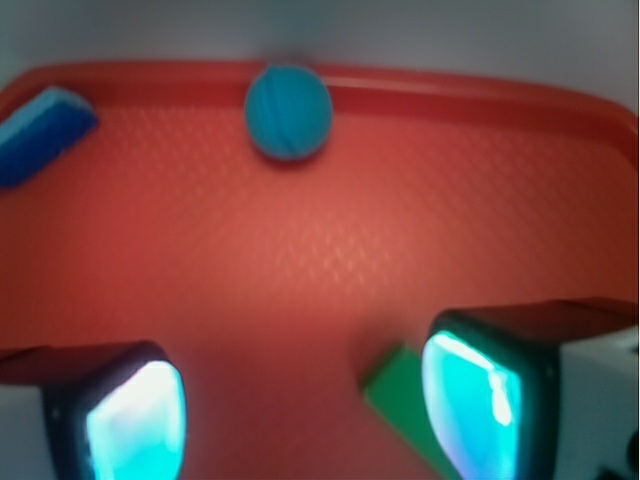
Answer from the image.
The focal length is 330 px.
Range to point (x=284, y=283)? 16 centimeters
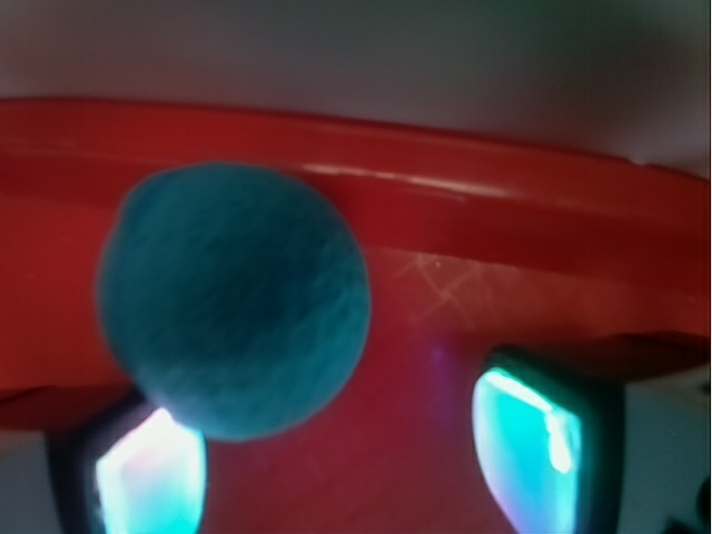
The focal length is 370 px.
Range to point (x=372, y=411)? 7 centimeters
